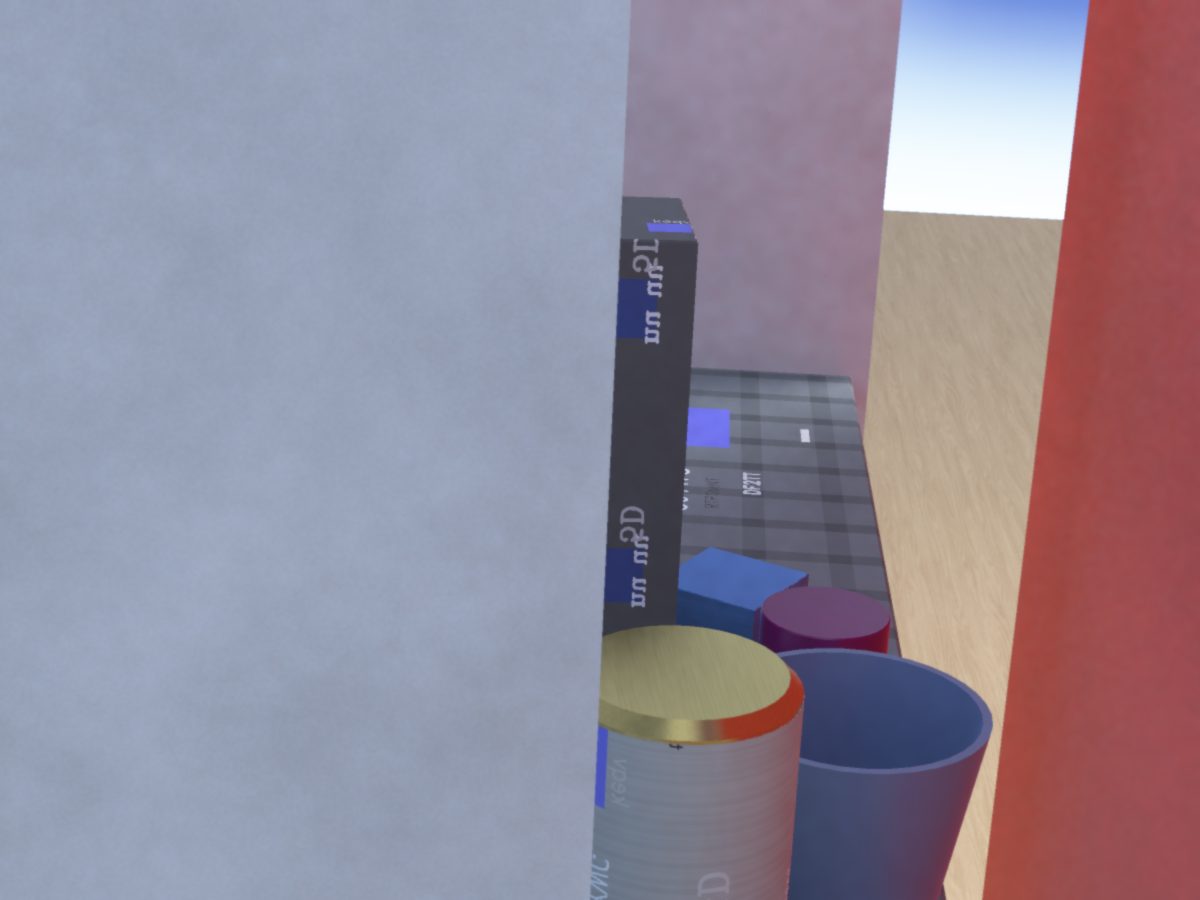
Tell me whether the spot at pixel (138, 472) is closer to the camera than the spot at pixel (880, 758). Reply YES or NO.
YES
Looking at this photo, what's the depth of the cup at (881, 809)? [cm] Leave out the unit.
60.8
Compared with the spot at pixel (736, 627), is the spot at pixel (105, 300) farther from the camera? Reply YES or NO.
NO
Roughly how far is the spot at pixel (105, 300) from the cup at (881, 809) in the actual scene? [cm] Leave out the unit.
30.4
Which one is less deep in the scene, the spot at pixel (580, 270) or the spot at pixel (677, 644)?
spot at pixel (580, 270)
